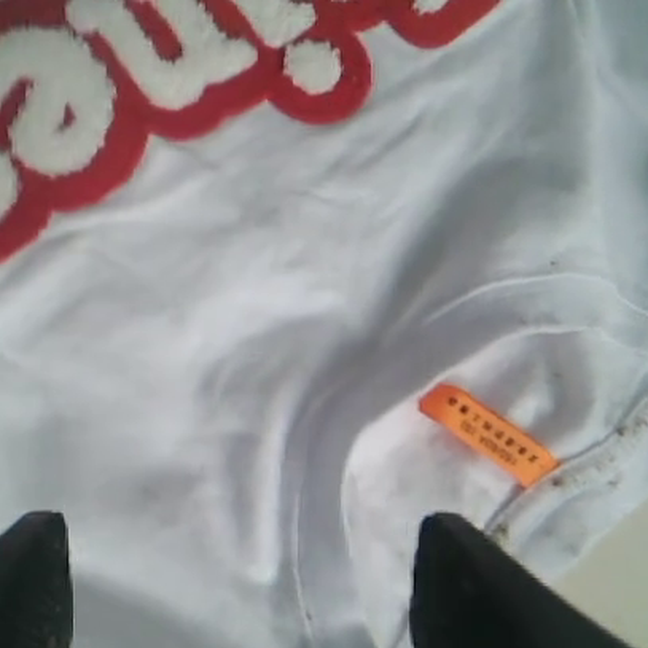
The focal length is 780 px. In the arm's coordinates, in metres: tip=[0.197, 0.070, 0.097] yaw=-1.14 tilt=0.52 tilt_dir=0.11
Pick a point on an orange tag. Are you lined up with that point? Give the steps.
Orange tag: at (481, 429)
Spot straight below the gripper: (169, 513)
Gap right in the image ~ 0.096 m
Gap up in the image ~ 0.026 m
Image right, in the arm's axes = (cos(yaw), sin(yaw)) = (cos(-1.14), sin(-1.14)) = (0.418, -0.909)
Image up, in the arm's axes = (-sin(yaw), cos(yaw)) = (0.909, 0.418)
Move = gap right * image right + gap up * image up = 0.096 * (0.418, -0.909) + 0.026 * (0.909, 0.418) = (0.064, -0.076) m
Target = tip + move = (0.197, 0.070) + (0.064, -0.076) = (0.261, -0.006) m
Distance to move = sqrt(0.064**2 + (-0.076)**2) = 0.099 m
Lined up (within 0.02 m)? 0.099 >= 0.02, so no
